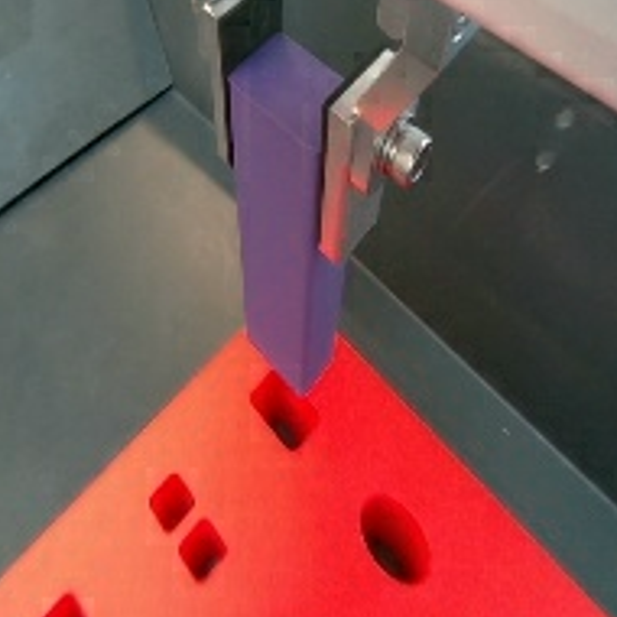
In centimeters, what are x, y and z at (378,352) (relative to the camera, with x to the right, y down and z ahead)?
(4.7, 2.3, 35.6)

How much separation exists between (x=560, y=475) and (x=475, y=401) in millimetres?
57

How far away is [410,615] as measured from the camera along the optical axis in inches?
9.31

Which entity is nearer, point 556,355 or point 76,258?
point 556,355

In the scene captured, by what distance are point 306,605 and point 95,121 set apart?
360 mm

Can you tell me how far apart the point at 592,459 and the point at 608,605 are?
0.196 ft

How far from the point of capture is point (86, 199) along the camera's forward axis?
0.410 metres

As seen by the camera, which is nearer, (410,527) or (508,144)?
(410,527)

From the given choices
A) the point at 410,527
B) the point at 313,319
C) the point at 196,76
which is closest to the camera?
the point at 313,319

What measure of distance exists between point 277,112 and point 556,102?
7.58 inches

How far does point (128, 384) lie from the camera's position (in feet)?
1.101

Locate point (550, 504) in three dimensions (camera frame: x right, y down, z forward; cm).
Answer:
(14.3, 8.7, 31.5)

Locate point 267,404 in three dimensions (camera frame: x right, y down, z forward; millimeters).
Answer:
(-24, 42, 300)

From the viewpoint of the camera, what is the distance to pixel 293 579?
0.788 ft

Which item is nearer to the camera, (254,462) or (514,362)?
(254,462)

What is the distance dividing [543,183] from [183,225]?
0.842 feet

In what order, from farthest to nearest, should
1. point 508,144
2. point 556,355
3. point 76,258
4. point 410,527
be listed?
1. point 76,258
2. point 556,355
3. point 508,144
4. point 410,527

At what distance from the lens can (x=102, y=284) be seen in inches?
14.61

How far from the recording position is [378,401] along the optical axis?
284 mm

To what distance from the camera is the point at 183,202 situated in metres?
0.411

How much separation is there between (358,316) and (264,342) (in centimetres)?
17.9

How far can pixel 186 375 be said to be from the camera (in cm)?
34.1

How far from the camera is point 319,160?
12.2cm
